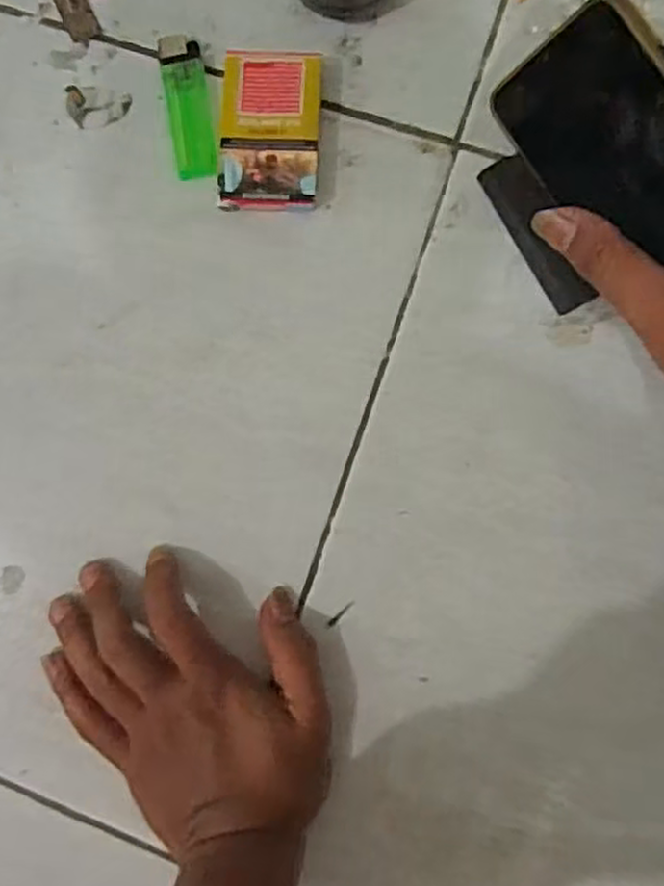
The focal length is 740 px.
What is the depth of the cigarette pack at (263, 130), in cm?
40.0
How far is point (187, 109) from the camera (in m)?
0.41
